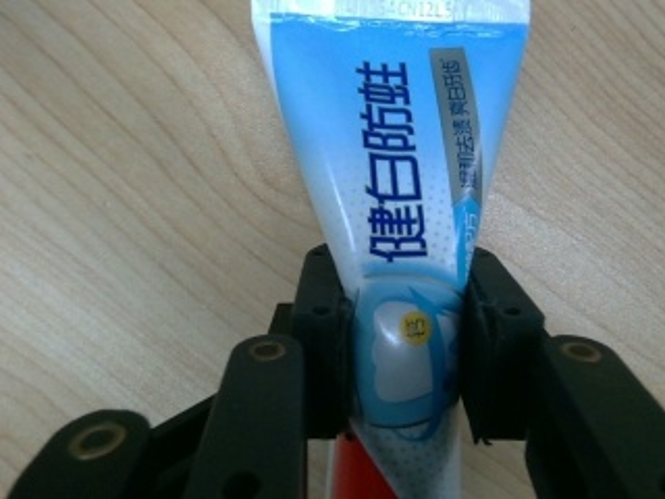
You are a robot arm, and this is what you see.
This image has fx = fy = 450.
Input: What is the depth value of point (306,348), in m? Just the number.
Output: 0.075
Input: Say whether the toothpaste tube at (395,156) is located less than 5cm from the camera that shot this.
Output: no
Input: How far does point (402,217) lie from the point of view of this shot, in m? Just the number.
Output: 0.079
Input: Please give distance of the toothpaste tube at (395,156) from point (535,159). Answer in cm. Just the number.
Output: 5.4
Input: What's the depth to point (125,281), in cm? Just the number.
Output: 12.2
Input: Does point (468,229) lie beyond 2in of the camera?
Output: yes
